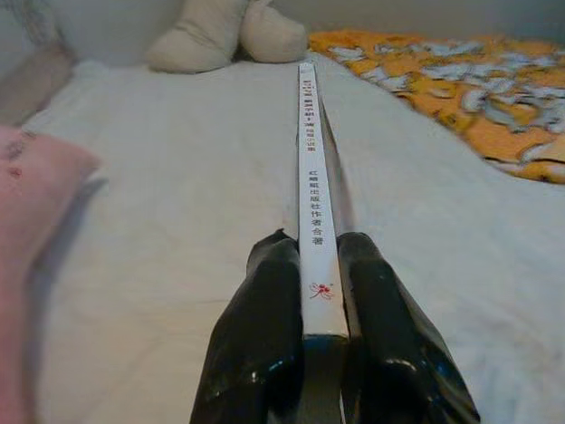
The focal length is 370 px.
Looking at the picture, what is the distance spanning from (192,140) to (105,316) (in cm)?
38.3

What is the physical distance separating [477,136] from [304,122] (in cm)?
57.5

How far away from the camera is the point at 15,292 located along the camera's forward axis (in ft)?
0.924

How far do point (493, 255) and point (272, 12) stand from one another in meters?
0.944

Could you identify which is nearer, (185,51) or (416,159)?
(416,159)

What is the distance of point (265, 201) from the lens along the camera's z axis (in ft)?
1.591

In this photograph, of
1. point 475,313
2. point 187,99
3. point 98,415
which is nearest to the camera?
point 98,415

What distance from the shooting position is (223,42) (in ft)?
3.435

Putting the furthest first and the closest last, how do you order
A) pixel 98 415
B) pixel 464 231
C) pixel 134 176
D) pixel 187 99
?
pixel 187 99
pixel 134 176
pixel 464 231
pixel 98 415

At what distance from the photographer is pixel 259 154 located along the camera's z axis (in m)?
0.599

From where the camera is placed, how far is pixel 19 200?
32.7cm

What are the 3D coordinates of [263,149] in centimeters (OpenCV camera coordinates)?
(-3.1, -10.3, 61.5)

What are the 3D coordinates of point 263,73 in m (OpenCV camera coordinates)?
(-0.049, -0.360, 0.970)

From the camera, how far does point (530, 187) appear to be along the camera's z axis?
50.1 cm

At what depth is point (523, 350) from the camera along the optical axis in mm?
308

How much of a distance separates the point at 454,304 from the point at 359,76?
2.475 ft

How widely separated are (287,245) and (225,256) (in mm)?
319

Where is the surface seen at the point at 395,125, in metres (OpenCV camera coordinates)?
(0.211, -0.161, 0.692)

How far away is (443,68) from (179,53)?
0.705 m

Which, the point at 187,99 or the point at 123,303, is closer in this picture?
the point at 123,303

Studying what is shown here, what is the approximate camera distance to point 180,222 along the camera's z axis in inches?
17.53

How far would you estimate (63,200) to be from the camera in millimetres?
391

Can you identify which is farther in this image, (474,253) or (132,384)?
(474,253)
